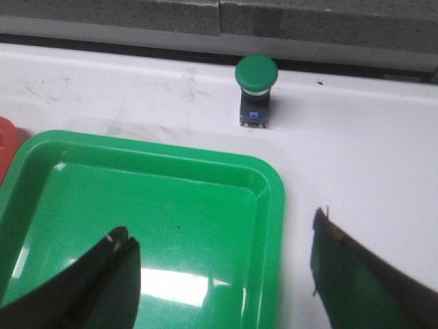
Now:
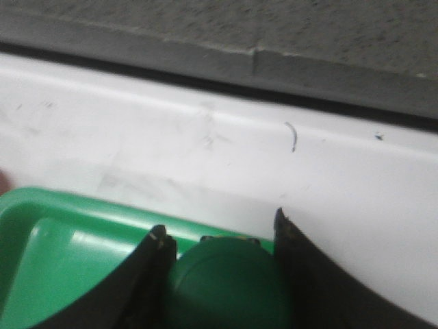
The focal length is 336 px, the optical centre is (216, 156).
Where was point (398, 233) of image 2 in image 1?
[343, 146]
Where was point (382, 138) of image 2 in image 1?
[322, 83]
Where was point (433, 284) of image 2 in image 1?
[374, 180]
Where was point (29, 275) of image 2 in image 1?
[51, 202]
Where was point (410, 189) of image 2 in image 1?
[349, 115]
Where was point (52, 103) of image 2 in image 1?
[68, 79]
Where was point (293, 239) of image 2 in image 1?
on the gripper
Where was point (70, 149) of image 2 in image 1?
[83, 108]
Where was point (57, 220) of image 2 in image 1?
[74, 157]
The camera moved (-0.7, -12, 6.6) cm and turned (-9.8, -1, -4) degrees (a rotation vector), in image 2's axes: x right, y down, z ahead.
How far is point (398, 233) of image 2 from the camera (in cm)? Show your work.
In image 1: (343, 146)
Lens distortion: small
Corrected for the turn = (343, 146) rotated by (9.8, 1, 4) degrees = (355, 97)
Disparity in y = 97 − 233 = -136 px
Pixels from centre = 97 − 156 = -59 px
Depth = (focal length × move down − pixels from centre × move ahead) / disparity = (336 × (-12) − (-59) × 6.6) / (-136) = (-4032 − (-389.4)) / (-136) = -3642.6 / (-136) = 26.8 cm
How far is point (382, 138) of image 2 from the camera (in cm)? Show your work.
In image 1: (322, 83)
Lens distortion: small
Corrected for the turn = (322, 83) rotated by (9.8, 1, 4) degrees = (341, 28)
Disparity in y = 28 − 138 = -110 px
Pixels from centre = 28 − 156 = -128 px
Depth = (focal length × move down − pixels from centre × move ahead) / disparity = (336 × (-12) − (-128) × 6.6) / (-110) = (-4032 − (-844.8)) / (-110) = -3187.2 / (-110) = 29.0 cm
